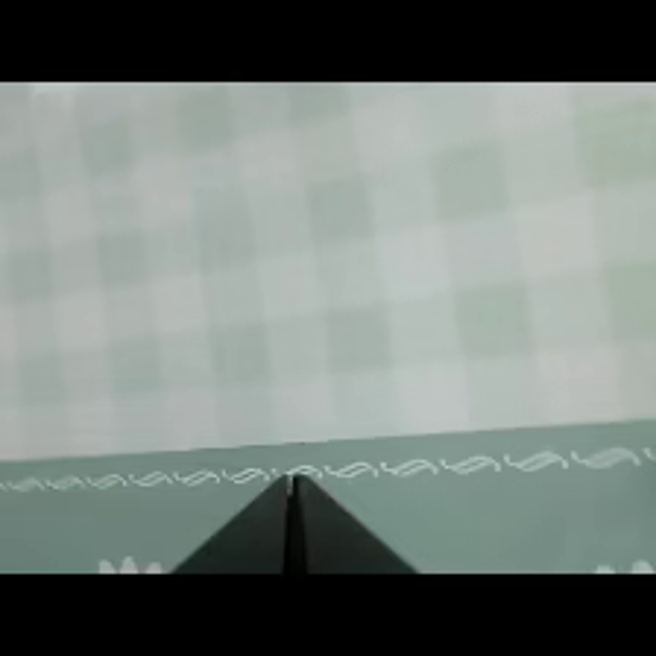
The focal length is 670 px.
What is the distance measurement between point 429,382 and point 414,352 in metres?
0.019

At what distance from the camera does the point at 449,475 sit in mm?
396

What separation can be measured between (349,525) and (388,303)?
0.870 feet

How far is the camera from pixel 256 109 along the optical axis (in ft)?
1.428

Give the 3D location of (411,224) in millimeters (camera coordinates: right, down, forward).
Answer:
(76, -84, 401)

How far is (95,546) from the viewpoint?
0.480 metres

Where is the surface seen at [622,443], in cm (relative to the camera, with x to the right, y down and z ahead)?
(18.3, 4.3, 36.6)

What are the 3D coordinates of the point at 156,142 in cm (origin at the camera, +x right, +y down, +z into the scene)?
(-8.8, -15.3, 46.1)

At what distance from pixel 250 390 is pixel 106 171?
0.621 feet

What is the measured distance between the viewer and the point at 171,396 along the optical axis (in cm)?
45.6

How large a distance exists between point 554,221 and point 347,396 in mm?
155

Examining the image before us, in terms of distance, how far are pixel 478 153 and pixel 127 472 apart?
1.011ft

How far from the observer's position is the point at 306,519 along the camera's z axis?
161 mm

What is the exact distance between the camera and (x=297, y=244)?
42.5 centimetres

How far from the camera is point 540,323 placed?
377 millimetres

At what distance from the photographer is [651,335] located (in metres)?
0.360

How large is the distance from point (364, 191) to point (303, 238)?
0.047 m

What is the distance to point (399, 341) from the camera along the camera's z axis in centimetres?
40.4
